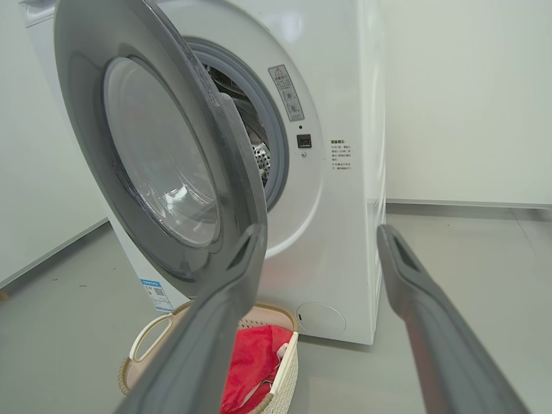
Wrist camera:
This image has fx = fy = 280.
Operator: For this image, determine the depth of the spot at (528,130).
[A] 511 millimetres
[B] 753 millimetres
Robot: B
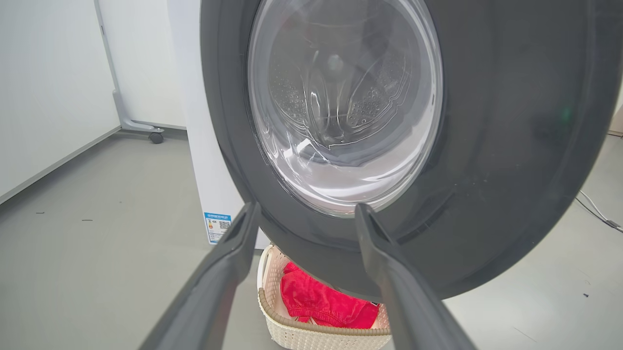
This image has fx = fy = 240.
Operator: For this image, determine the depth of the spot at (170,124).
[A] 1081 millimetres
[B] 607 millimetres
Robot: A
